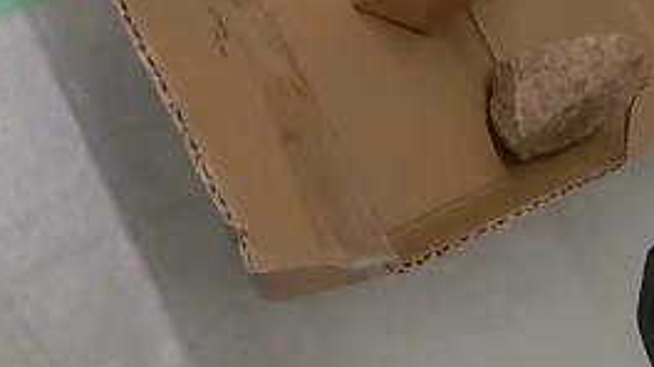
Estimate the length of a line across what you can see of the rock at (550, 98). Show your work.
True size ≈ 6.8 cm
Opposite edges: (490, 119), (641, 69)
Size in pixels = √((641 - 490)² + (119 - 69)²) = 159 px
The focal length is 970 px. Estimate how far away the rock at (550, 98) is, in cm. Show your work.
Distance = focal length · true size / size in pixels = 970 · 6.8 / 159 = 41.5 cm
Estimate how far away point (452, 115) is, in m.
0.398
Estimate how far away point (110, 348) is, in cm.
34.9
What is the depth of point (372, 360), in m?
0.370
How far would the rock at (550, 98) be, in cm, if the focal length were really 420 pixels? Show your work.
Distance = focal length · true size / size in pixels = 420 · 6.8 / 159 = 18.0 cm
